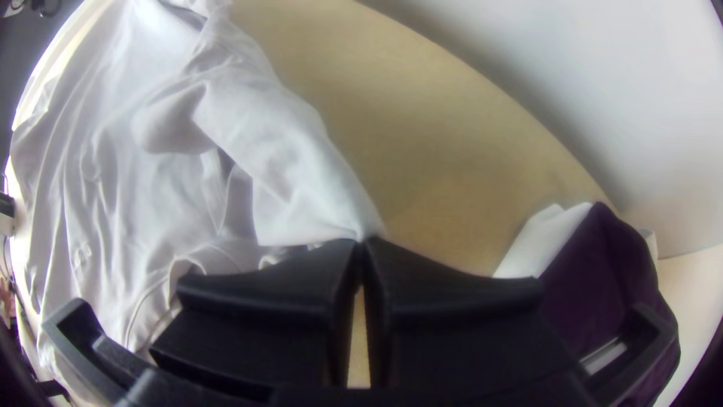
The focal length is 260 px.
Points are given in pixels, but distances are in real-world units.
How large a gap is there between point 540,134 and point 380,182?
0.513ft

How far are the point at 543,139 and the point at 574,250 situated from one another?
0.109m

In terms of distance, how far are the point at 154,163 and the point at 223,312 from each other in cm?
19.4

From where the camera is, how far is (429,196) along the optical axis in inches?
6.67

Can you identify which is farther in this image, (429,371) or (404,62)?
(404,62)

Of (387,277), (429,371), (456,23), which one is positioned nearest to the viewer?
(429,371)

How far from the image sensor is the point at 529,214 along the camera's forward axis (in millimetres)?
170

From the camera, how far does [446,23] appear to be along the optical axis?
13.95 inches

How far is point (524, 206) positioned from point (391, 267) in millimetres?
160

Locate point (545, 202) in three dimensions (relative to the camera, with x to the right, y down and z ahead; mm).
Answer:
(151, 24, 173)

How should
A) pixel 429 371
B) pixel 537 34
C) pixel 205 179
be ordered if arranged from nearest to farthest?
pixel 429 371 < pixel 205 179 < pixel 537 34

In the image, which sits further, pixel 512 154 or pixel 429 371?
pixel 512 154

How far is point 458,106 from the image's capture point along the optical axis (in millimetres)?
193

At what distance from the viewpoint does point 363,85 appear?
192 mm

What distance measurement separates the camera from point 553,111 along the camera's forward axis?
354mm

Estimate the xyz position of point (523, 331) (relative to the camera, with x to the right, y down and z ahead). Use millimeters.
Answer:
(28, 28, 32)

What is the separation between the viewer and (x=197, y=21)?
19.5 centimetres

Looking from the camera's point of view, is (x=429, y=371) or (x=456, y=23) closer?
(x=429, y=371)

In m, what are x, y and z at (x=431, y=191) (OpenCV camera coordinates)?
(0.047, 0.013, 0.170)

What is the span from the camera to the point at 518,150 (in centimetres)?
18.6

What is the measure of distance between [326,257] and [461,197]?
0.412 feet

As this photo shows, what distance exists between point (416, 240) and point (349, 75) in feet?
0.436

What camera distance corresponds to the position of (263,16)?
0.703ft
